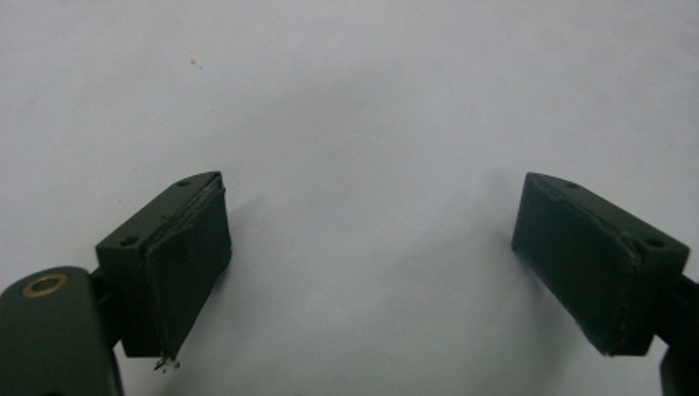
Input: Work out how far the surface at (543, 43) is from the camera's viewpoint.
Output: From the viewpoint of this photo, the surface at (543, 43) is 137 mm away.
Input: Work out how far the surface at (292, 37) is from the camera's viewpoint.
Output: From the viewpoint of this photo, the surface at (292, 37) is 135 mm away.
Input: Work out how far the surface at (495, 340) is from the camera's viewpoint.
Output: From the viewpoint of this photo, the surface at (495, 340) is 95 mm away.
